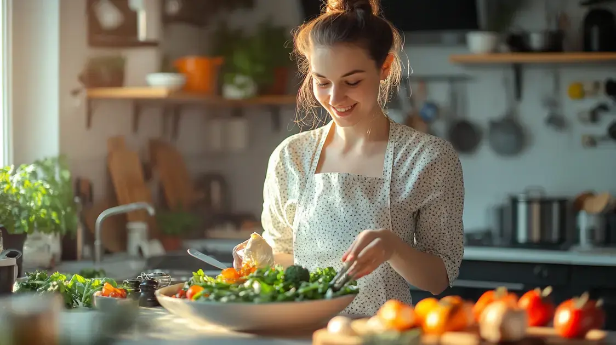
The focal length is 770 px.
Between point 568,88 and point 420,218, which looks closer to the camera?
point 420,218

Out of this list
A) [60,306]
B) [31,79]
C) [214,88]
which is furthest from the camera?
[214,88]

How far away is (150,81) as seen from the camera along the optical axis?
321 centimetres

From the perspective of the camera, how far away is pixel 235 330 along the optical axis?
1.39 metres

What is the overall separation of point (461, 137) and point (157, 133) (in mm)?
1488

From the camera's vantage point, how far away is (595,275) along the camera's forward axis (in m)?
3.05

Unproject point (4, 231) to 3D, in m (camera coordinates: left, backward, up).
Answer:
(0.92, -2.34, -0.18)

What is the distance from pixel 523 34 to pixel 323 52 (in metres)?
2.17

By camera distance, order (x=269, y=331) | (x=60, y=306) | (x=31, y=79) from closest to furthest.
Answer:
(x=60, y=306) → (x=269, y=331) → (x=31, y=79)

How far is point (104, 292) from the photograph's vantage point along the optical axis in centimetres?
155

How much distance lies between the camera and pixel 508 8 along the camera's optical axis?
3.71m

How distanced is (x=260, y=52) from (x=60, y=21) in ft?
3.47

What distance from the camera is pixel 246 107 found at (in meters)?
4.11

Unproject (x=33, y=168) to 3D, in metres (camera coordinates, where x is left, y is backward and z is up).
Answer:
(0.97, -2.71, 0.01)

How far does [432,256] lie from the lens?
1742 mm

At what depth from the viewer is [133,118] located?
3486 mm

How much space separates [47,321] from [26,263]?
5.80 ft

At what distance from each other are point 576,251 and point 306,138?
5.55 feet

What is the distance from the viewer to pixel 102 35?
3.22 metres

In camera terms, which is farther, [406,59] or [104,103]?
[406,59]

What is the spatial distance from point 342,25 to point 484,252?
173 centimetres

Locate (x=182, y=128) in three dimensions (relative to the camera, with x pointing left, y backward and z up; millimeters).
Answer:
(624, -3838, 220)

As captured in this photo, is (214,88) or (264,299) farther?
(214,88)
